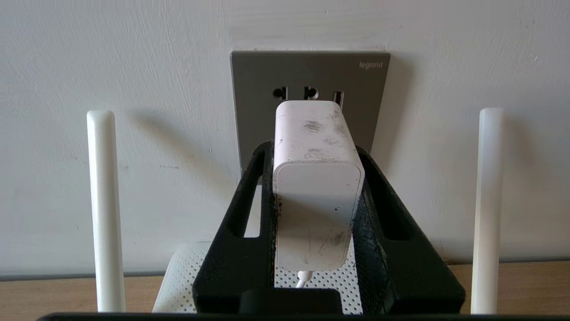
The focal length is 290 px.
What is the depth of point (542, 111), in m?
0.192
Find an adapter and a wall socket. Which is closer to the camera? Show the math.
Adapter: at (317, 187), depth ~ 9.5 cm
Wall socket: at (307, 76), depth ~ 16.2 cm
Comparison: 9.5 < 16.2
Closer: adapter
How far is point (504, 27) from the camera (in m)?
0.164
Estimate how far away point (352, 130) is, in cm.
18.1
